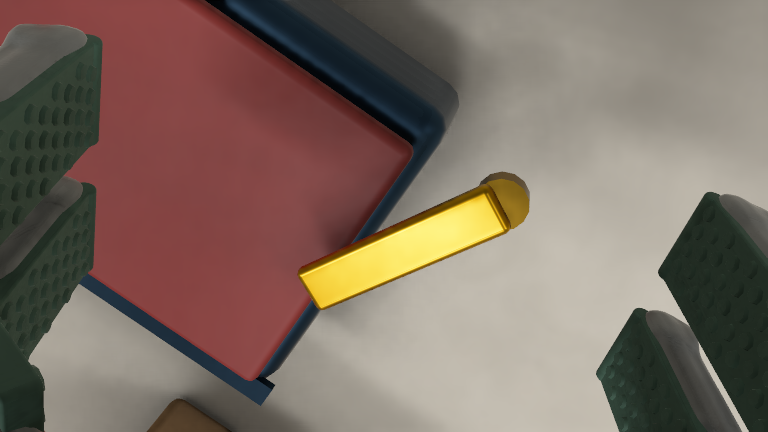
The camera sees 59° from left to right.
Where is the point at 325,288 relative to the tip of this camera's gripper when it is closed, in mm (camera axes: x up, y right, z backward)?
(-18, -17, -52)

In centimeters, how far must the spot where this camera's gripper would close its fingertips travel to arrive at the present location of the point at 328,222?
6.6

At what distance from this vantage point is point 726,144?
226mm

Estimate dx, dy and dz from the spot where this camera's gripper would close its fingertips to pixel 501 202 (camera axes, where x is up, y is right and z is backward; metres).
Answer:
(0.006, 0.029, -0.036)

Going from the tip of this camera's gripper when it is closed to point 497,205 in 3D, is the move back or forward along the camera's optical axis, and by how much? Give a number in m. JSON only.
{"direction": "forward", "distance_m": 0.034}

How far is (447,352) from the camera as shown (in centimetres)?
27.7

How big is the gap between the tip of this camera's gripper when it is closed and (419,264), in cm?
4.5

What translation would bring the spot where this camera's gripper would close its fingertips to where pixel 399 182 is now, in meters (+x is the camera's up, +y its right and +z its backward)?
(0.012, 0.004, -0.067)

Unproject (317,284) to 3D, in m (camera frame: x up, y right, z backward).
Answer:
(-0.019, -0.018, -0.188)

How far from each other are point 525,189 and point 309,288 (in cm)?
6.5

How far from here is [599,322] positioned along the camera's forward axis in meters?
0.258

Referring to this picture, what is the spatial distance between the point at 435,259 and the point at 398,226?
13 millimetres

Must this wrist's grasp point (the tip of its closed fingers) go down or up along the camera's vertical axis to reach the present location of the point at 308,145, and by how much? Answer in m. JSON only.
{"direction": "up", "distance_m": 0.022}

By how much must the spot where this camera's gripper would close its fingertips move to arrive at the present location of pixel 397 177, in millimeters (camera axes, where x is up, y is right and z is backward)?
(13, 3, -57)

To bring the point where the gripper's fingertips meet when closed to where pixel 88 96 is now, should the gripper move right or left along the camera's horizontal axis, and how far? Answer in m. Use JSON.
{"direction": "left", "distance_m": 0.050}

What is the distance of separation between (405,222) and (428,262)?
0.012 meters

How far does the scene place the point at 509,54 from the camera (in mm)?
230

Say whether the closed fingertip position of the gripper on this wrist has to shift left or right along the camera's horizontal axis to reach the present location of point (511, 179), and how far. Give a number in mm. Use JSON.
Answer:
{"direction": "right", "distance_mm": 31}

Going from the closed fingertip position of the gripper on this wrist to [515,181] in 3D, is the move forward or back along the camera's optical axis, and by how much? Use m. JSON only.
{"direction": "forward", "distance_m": 0.034}

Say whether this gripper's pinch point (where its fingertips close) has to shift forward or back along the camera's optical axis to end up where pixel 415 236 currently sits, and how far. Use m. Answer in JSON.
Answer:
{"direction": "forward", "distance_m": 0.041}
